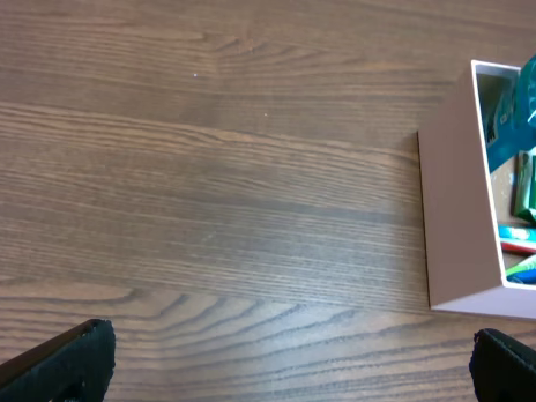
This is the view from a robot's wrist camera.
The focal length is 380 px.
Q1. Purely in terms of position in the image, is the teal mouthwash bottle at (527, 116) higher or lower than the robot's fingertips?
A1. higher

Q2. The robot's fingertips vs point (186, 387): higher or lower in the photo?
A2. higher

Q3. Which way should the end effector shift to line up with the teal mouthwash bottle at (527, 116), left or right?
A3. right

